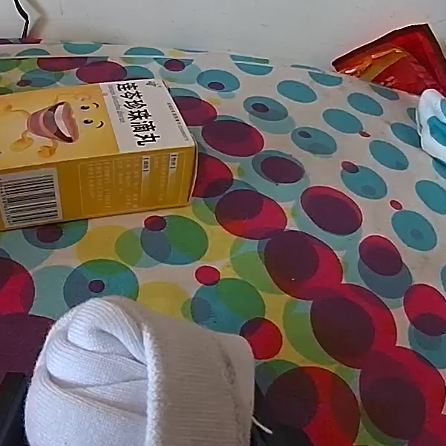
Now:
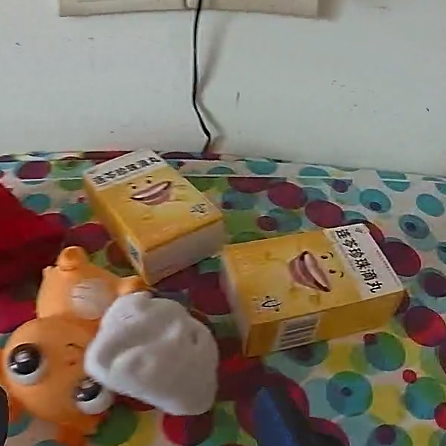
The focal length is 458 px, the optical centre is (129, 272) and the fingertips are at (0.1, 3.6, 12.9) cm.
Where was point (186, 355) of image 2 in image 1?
out of view
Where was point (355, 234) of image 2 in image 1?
[144, 87]
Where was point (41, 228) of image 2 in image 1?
out of view
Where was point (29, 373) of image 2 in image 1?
out of view
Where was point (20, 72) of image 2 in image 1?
out of view
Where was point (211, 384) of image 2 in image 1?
out of view
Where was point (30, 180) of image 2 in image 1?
out of view
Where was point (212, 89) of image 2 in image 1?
out of view
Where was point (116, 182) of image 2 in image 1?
out of view
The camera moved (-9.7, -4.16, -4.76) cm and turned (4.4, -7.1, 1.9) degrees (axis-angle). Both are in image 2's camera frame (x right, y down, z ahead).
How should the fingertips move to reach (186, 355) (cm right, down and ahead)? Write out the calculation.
Same point in image 1: out of view, so can't triangulate
Estimated depth: about 16.5 cm
Right of the camera = (x - centre x) * depth / focal length = (186 - 129) * 16.5 / 458 = 2.1 cm
Down from the camera = (y - centre y) * depth / focal length = (355 - 272) * 16.5 / 458 = 3.0 cm
Offset = (right, down, depth) - fingertips = (2.1, 3.0, 16.5) - (0.1, 3.6, 12.9) = (2.0, -0.6, 3.6) cm
Between the fingers? no
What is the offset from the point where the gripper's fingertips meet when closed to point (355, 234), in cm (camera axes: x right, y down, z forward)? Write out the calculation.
Same point in image 1: (144, 87)
Lens distortion: too large to triangulate
Estimated depth: about 22.7 cm
Right of the camera: about 12.3 cm
Down from the camera: about -2.1 cm
Offset = (right, down, depth) - fingertips = (12.3, -2.1, 22.7) - (0.1, 3.6, 12.9) = (12.2, -5.7, 9.8) cm
Between the fingers? no
